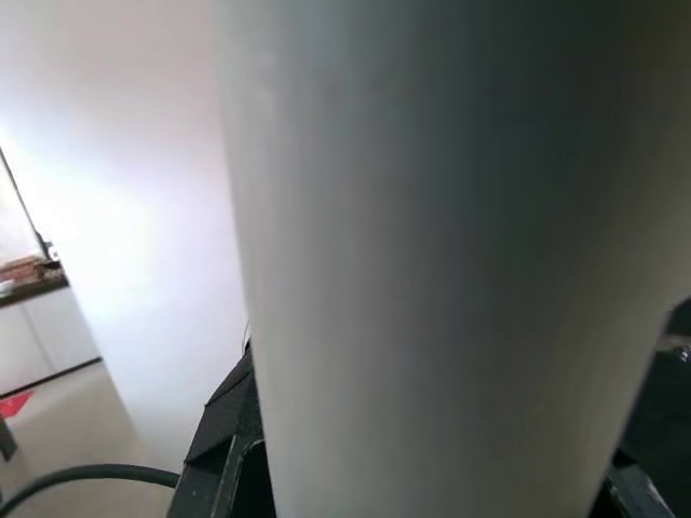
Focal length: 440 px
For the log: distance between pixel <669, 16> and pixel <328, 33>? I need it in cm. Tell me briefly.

Approximately 3.1 cm.

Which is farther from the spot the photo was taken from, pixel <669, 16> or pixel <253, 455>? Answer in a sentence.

That's pixel <253, 455>.

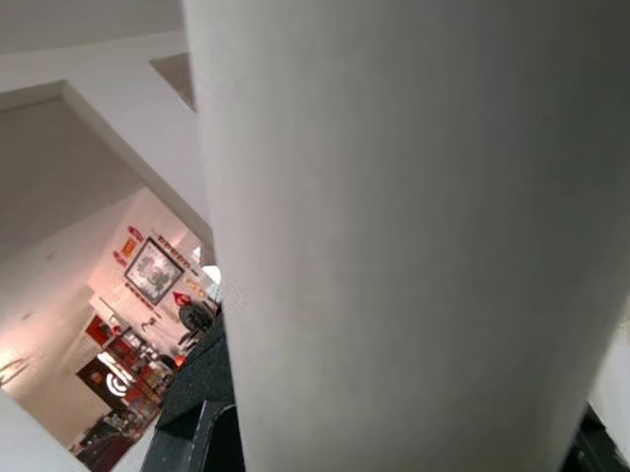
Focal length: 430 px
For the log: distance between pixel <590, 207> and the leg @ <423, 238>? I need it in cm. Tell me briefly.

Approximately 1.8 cm.

